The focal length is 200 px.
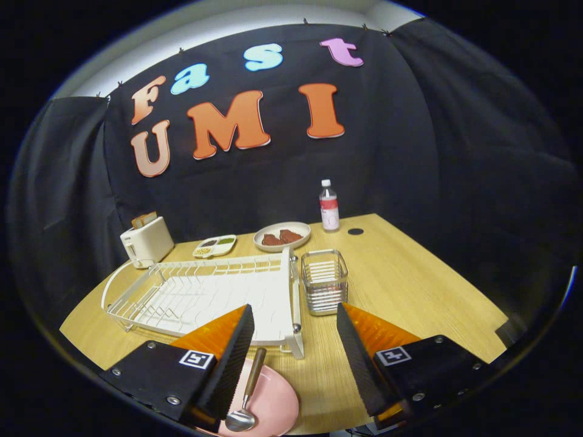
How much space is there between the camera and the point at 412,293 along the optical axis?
29.4 cm

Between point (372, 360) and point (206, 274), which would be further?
point (206, 274)

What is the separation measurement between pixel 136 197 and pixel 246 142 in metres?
0.680

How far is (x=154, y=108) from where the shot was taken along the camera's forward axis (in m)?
0.663

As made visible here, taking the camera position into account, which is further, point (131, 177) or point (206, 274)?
point (131, 177)

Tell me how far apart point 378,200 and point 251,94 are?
73.6 cm

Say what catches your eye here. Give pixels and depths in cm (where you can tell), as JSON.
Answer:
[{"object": "spoon", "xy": [247, 397]}, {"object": "bottle", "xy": [329, 206], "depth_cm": 60.4}, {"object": "white rack", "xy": [201, 291], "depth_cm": 40.0}, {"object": "wire basket", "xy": [324, 280]}, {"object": "pink plate", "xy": [274, 403]}, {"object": "small divided dish", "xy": [214, 246], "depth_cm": 65.9}]

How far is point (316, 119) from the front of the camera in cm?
68.5

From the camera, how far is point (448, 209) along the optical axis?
2.278 ft

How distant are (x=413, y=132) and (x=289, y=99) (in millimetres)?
542

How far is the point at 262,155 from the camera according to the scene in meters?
0.738

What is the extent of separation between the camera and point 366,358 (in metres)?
0.064

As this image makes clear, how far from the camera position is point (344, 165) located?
2.427 feet

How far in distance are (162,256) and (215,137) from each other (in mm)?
582

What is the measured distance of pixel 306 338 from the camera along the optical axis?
0.810 feet

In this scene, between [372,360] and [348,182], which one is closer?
[372,360]

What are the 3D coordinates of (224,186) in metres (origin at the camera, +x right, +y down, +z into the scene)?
(-0.276, -0.156, 0.781)

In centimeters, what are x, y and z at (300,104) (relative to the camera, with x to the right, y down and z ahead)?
(3.7, -52.0, 66.4)
